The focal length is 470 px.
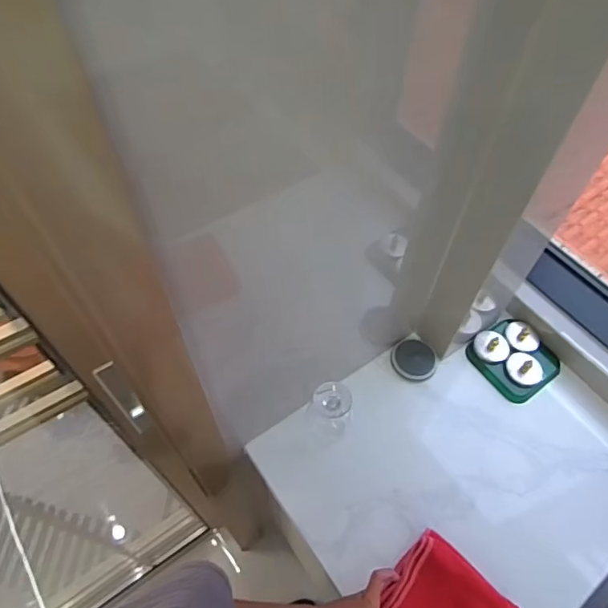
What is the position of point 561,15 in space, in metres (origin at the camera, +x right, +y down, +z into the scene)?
(0.244, -0.272, 0.440)

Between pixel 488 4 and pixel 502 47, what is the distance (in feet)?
0.147

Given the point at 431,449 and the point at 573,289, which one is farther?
the point at 573,289

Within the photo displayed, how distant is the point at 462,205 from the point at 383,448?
17.11 inches

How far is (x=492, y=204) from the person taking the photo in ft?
2.037

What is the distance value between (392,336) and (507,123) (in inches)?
19.41

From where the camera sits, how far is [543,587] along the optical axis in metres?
0.715

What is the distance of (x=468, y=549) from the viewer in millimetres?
744

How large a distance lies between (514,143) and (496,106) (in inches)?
1.85

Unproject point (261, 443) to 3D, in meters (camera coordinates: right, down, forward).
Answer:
(-0.070, 0.240, 0.803)

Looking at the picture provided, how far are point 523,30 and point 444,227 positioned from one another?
11.31 inches

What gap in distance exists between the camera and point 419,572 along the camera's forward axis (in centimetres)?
67.2

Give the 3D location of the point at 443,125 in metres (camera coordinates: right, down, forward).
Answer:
(0.188, -0.239, 0.627)

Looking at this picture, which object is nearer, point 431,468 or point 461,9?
point 461,9

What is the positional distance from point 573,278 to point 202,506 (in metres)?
1.132

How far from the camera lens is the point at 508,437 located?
837 millimetres

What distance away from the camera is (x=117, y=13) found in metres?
0.659

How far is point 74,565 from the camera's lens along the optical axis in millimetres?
1461

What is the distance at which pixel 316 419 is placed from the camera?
837 mm

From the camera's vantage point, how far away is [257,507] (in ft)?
4.530

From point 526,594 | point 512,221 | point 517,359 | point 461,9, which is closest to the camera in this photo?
point 461,9

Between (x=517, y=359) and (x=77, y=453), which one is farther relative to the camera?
(x=77, y=453)

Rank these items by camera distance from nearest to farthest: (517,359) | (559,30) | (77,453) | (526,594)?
1. (559,30)
2. (526,594)
3. (517,359)
4. (77,453)
